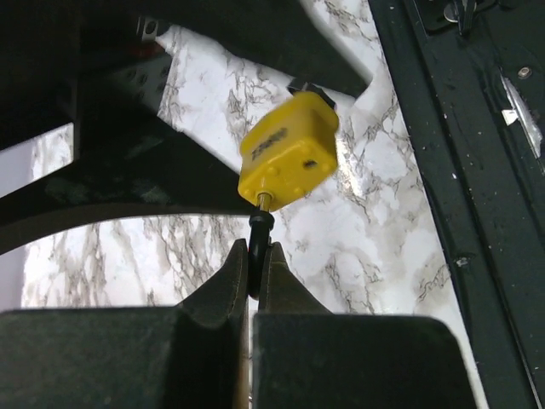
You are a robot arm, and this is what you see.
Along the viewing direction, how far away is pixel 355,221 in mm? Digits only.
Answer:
361
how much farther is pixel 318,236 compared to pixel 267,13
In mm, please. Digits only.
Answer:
286
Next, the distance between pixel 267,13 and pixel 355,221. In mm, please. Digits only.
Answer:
292
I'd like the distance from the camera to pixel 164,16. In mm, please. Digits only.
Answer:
83
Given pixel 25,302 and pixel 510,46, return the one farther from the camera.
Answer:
pixel 25,302
